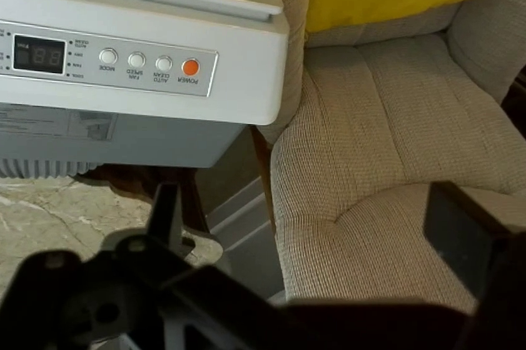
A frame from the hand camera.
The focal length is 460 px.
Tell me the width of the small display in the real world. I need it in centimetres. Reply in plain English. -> To grasp the small display, the gripper must open about 4.0 centimetres.
